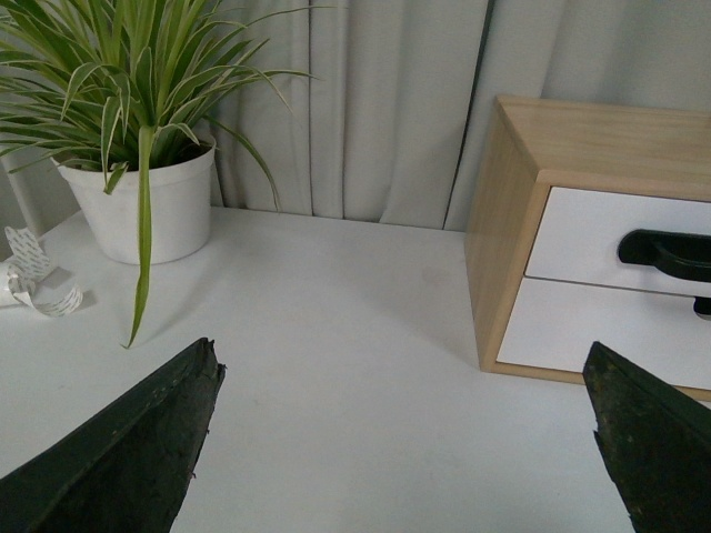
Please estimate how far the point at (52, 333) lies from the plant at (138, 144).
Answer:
22.0 centimetres.
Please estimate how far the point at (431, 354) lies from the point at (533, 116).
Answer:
27.6 centimetres.
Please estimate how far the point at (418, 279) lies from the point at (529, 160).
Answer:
25.1 centimetres.
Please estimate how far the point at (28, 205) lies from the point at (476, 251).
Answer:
68.7 centimetres.
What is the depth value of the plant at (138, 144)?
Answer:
48.1 centimetres.
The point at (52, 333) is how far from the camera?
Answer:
46.0 centimetres.
